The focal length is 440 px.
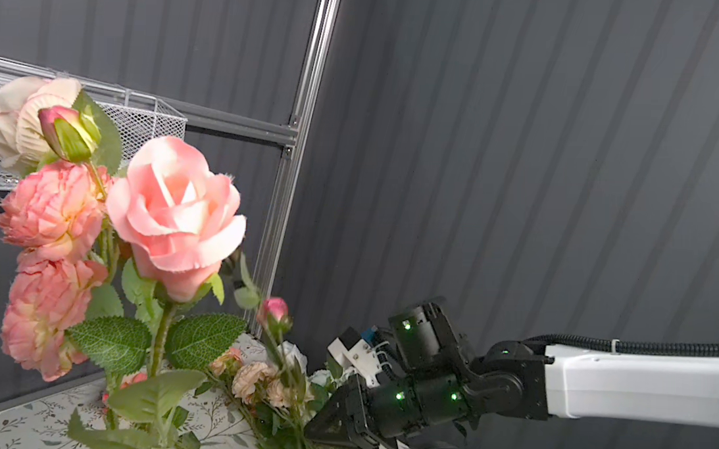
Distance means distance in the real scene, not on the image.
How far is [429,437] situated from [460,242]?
1.347 ft

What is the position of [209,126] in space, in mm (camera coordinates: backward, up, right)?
(-785, 164, -276)

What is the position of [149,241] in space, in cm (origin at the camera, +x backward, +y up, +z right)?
(-16.2, -0.6, -8.2)

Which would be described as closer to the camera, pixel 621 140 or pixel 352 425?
pixel 352 425

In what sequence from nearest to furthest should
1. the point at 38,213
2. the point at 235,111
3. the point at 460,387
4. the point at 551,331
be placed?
the point at 38,213 → the point at 460,387 → the point at 551,331 → the point at 235,111

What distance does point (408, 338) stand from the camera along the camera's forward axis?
19.39 inches

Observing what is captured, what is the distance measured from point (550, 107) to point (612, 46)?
0.103 metres

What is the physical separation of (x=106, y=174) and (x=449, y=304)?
697 millimetres

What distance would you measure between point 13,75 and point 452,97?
67.9 cm

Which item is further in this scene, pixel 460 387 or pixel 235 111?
pixel 235 111

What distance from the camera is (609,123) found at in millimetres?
736

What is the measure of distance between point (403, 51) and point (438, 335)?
1.895 feet

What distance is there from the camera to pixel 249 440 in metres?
0.701

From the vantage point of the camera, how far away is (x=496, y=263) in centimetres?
81.7

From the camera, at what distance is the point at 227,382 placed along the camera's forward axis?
0.807 metres

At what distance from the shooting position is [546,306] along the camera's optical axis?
2.562 feet

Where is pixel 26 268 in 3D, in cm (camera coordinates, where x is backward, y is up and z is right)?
(-23.3, -2.4, -19.7)

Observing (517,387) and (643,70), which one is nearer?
(517,387)

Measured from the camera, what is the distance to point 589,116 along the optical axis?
2.455ft

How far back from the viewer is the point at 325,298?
0.997 meters

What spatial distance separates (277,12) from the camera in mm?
866

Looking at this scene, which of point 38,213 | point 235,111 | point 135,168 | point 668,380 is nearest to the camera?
point 135,168

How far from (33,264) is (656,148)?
0.779 m
